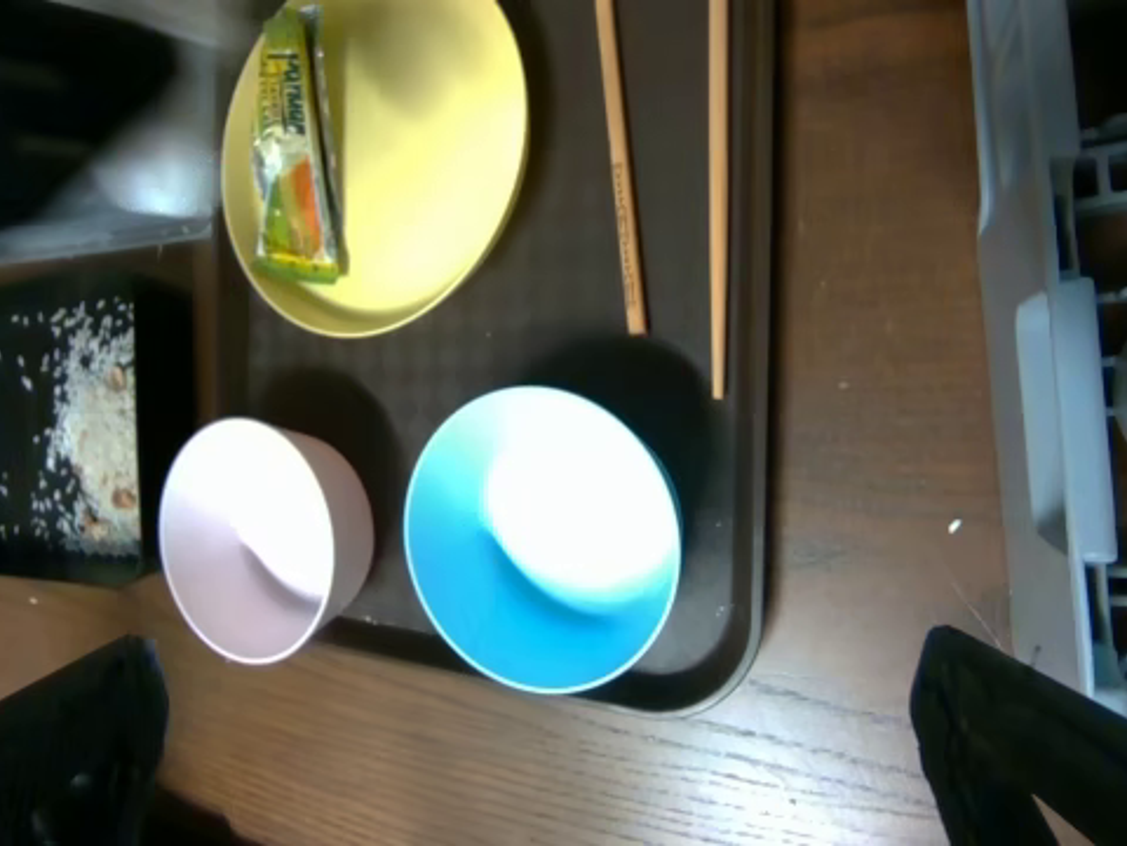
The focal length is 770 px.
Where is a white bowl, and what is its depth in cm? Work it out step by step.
Pixel: (261, 541)
Opposite edges: (178, 612), (336, 455)
Size in pixels = √((336 − 178)² + (612 − 455)²) = 223 px
Actual size ≈ 11.6 cm
Distance = focal length × actual size / size in pixels = 770 × 11.6 / 223 = 40.1 cm
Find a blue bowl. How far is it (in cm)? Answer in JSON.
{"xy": [543, 541], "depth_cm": 34.1}
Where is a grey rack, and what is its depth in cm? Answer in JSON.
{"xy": [1095, 353], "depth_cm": 17.2}
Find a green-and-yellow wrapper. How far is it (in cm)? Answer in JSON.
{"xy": [299, 144], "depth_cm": 38.6}
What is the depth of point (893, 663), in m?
0.281
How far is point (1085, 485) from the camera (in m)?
0.172
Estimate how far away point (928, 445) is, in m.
0.274
